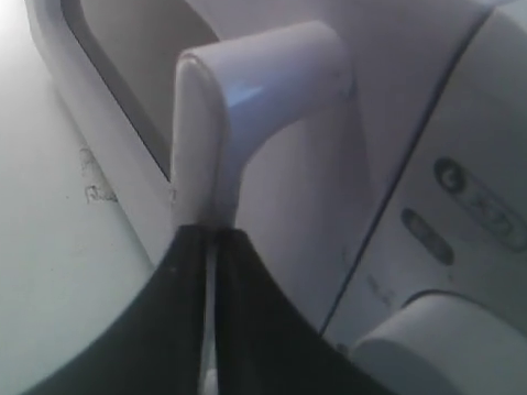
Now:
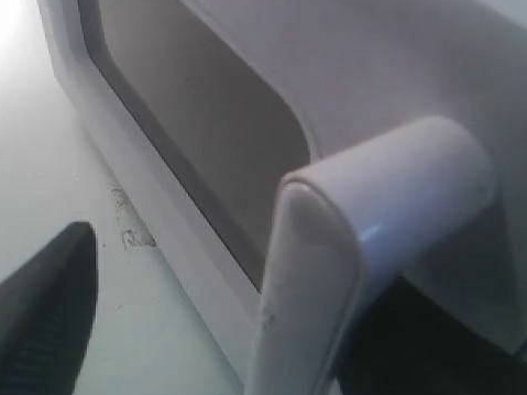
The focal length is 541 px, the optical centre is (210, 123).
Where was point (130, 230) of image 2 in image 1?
[94, 186]
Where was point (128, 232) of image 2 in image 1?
[91, 188]
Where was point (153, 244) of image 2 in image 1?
[114, 199]
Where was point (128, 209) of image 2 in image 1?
[94, 168]
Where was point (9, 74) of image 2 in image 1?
out of view
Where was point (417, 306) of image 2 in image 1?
on the gripper
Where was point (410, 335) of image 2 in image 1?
on the gripper
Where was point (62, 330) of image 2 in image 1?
on the gripper
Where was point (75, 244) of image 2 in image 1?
on the gripper
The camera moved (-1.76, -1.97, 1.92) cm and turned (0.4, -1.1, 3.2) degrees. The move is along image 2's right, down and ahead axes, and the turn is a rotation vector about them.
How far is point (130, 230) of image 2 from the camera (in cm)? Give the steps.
Match in image 1: (94, 186)
Lens distortion: small
Without the rotation = (94, 186) rotated by (-0.4, 1.1, -3.2) degrees = (109, 196)
Shift in y = 196 - 230 = -34 px
Pixels from centre = 196 - 123 = 73 px
Depth = (focal length × move down - pixels from centre × move ahead) / shift = (541 × (-1.97) - 73 × 1.92) / (-34) = (-1065.77 - 140.16) / (-34) = -1205.93 / (-34) = 35.5 cm
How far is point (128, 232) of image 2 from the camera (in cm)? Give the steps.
Match in image 1: (91, 188)
Lens distortion: small
Without the rotation = (91, 188) rotated by (-0.4, 1.1, -3.2) degrees = (106, 198)
Shift in y = 198 - 232 = -34 px
Pixels from centre = 198 - 123 = 75 px
Depth = (focal length × move down - pixels from centre × move ahead) / shift = (541 × (-1.97) - 75 × 1.92) / (-34) = (-1065.77 - 144) / (-34) = -1209.77 / (-34) = 35.6 cm
